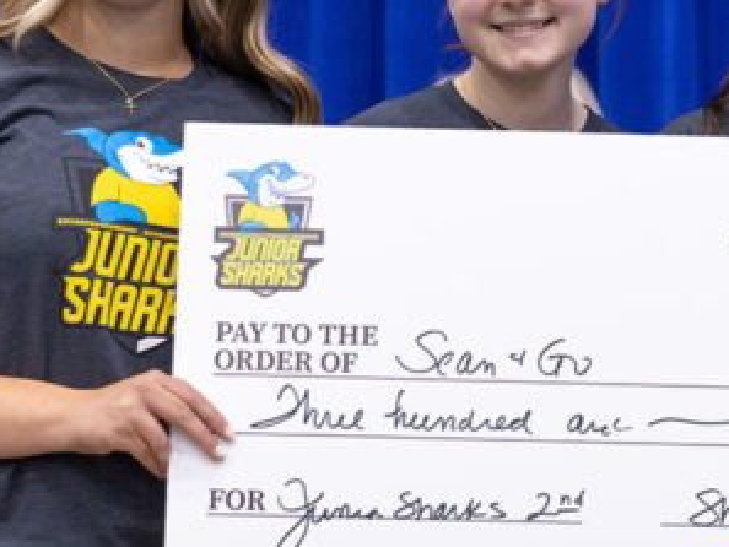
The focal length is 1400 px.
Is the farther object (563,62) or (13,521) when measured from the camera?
(563,62)

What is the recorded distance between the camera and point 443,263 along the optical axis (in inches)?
65.9

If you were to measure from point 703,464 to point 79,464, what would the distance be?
705 millimetres

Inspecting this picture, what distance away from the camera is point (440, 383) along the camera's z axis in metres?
1.65

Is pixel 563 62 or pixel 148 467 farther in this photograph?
pixel 563 62

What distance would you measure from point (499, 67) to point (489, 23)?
6 cm

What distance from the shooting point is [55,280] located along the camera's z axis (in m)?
1.64

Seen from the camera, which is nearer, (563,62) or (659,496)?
(659,496)

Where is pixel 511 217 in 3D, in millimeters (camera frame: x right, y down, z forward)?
(176, -68, 1679)

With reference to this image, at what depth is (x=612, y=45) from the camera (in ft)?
10.7

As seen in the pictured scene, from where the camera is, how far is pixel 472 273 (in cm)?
167

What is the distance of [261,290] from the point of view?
1.67 meters

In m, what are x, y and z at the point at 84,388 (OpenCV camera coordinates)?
(-0.31, 0.13, 1.65)

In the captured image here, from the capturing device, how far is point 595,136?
1.68 meters

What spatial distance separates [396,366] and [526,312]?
0.54 ft

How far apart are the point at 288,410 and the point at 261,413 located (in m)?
0.03

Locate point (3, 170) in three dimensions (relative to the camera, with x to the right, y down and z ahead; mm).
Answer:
(-396, -114, 1664)

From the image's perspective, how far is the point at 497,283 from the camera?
1.66 metres

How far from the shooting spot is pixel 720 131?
76.9 inches

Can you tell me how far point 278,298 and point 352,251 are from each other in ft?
0.33

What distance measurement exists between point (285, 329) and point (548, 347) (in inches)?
12.0
